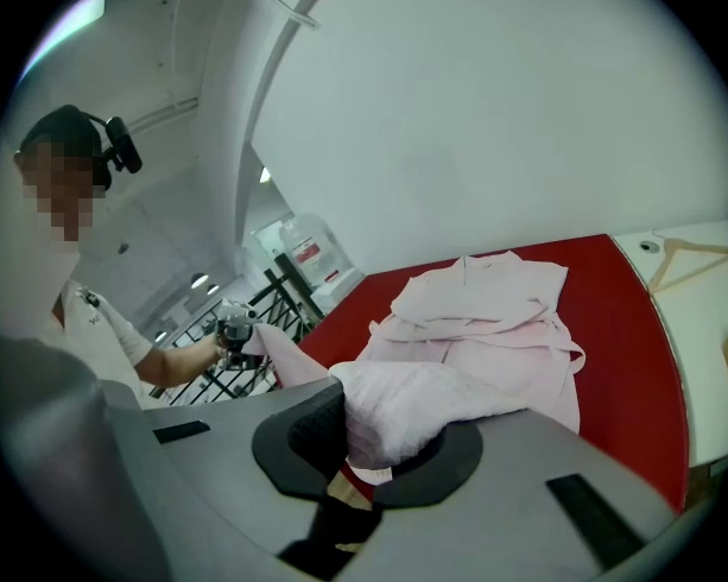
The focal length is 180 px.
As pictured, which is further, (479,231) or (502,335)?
(479,231)

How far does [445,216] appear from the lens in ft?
2.07

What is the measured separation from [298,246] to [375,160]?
2.068 ft

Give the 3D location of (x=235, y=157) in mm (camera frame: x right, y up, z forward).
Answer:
(-1167, 1192, 1198)

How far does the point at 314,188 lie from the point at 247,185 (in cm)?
141.3

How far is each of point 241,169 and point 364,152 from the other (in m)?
1.47

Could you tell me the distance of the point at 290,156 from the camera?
36.08 inches

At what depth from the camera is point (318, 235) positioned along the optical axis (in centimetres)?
105.5

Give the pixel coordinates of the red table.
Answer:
(625, 330)

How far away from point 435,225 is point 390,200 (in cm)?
22.8

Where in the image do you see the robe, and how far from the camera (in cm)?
[488, 312], 37.2 cm

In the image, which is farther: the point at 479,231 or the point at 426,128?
the point at 479,231

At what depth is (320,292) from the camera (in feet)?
3.66

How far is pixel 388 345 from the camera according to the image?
1.646ft

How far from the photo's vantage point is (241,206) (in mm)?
2069

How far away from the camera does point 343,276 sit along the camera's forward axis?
3.698ft

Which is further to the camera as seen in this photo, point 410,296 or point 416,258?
point 416,258

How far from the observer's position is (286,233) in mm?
995

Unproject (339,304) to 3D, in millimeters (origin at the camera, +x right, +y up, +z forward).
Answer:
(-142, -78, 1020)
